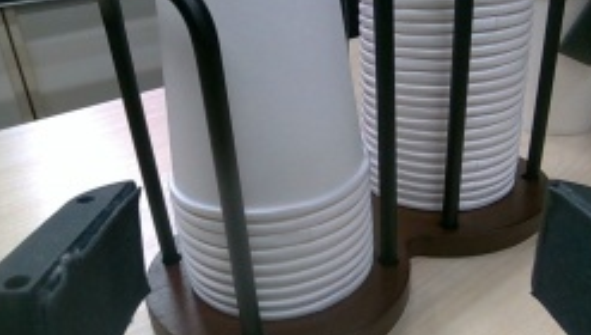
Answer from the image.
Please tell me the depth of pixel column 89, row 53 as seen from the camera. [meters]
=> Around 1.592 m
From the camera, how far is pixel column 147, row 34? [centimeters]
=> Around 167.7 cm
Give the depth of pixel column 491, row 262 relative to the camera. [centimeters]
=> Around 22.1 cm
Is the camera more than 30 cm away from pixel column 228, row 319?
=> No
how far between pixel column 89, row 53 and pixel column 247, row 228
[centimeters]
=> Around 159.7 cm
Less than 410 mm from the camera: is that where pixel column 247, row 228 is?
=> Yes
